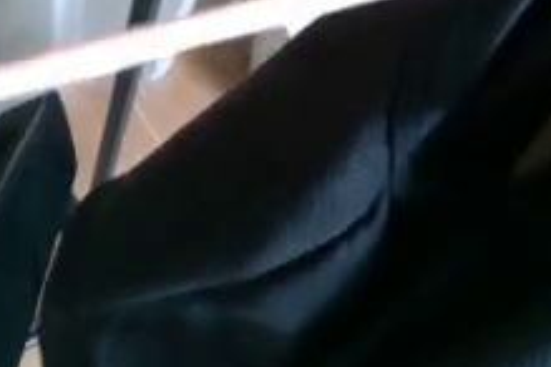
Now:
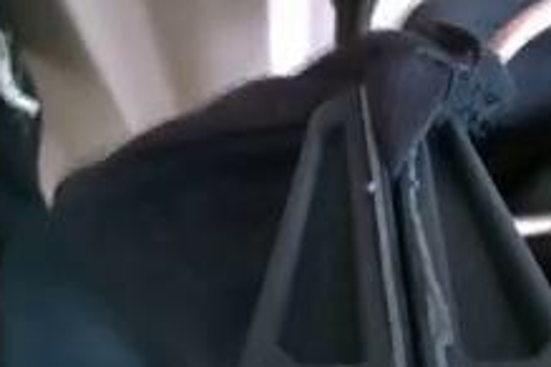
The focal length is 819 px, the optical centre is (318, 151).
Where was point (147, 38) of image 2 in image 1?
out of view
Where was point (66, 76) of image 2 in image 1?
out of view
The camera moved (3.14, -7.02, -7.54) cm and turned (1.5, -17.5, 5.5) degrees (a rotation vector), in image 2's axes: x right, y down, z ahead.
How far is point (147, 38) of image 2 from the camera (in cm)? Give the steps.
Same point in image 1: out of view, so can't triangulate
Estimated depth ≈ 84.4 cm
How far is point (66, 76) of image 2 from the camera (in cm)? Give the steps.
Same point in image 1: out of view, so can't triangulate
Estimated depth ≈ 73.3 cm
